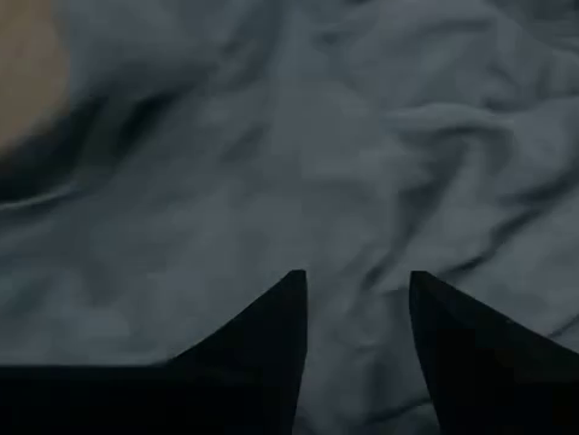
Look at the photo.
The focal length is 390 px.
From fingertips to the grey cloth seen at (536, 86), what's the distance? Give it in centimetres. Answer in JSON.
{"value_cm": 14.0}

